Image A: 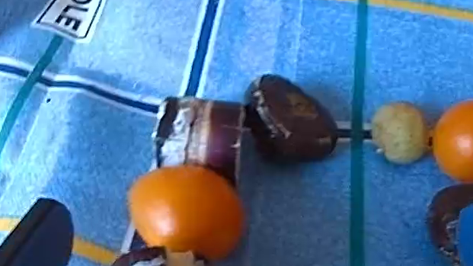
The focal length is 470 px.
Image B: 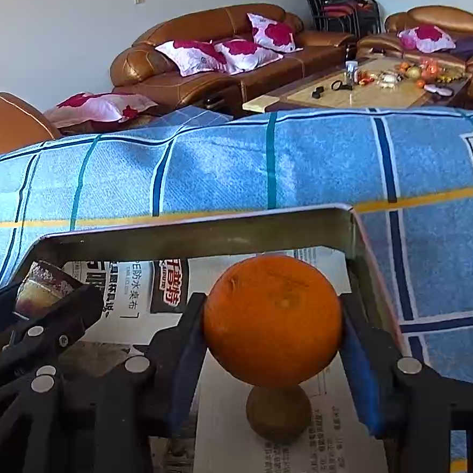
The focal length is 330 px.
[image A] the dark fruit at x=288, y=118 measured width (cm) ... 4.1
